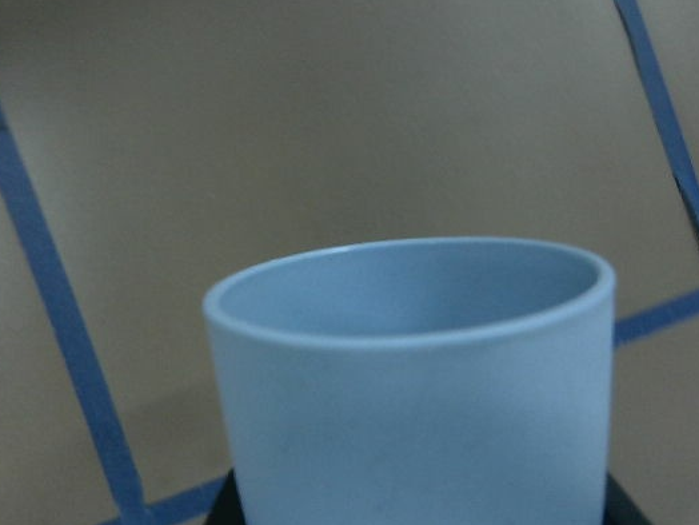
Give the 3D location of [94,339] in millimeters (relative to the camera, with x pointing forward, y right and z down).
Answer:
(215, -87, 26)

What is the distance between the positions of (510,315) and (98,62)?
16.3 cm

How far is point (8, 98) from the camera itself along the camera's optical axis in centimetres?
21.3

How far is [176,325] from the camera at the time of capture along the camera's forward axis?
218 millimetres

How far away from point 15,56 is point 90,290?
0.273 ft

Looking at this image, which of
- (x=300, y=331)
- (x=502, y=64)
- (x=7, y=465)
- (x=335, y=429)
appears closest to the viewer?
(x=335, y=429)

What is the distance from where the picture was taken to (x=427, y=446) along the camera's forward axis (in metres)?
0.116

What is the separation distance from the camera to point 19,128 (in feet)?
0.699

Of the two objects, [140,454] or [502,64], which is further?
[502,64]

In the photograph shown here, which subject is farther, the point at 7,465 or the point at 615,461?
the point at 615,461

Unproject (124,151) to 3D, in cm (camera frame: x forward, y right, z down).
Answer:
(21.7, -7.8, -3.8)

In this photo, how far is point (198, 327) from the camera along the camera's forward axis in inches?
8.64

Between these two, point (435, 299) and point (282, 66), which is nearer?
point (435, 299)

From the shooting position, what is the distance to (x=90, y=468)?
0.213 meters

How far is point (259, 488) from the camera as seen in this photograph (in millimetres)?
126

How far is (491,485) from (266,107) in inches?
6.08

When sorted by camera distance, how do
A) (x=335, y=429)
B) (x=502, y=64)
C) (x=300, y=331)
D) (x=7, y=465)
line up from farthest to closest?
1. (x=502, y=64)
2. (x=7, y=465)
3. (x=300, y=331)
4. (x=335, y=429)

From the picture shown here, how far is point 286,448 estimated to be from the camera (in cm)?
12.1

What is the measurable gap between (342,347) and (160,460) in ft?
0.432

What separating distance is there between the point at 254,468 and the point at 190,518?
0.353ft

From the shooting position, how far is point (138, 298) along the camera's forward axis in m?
0.217

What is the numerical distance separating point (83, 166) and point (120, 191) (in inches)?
0.59

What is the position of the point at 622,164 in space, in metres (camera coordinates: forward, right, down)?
(0.242, 0.108, -0.038)
